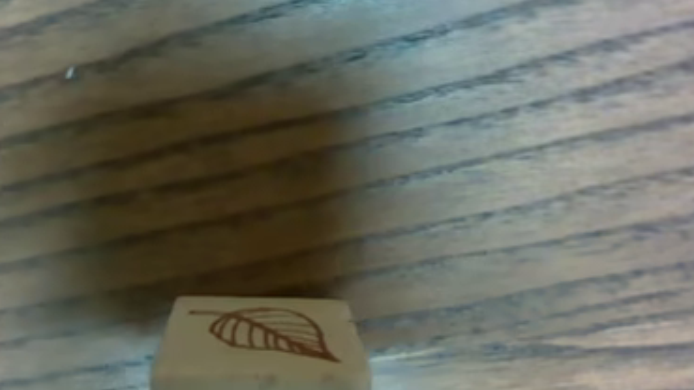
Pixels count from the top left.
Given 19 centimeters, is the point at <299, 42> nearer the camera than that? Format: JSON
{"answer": true}
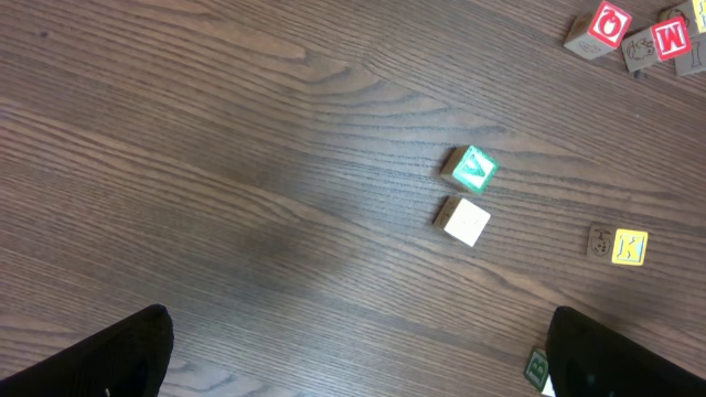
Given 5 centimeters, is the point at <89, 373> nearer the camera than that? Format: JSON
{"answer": false}
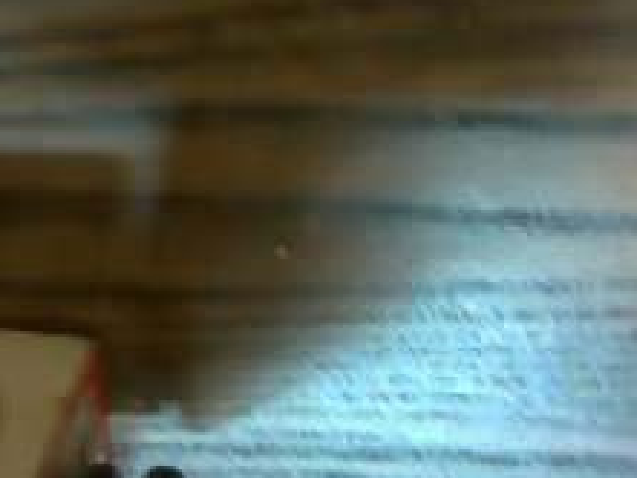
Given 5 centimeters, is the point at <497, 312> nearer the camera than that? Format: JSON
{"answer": false}
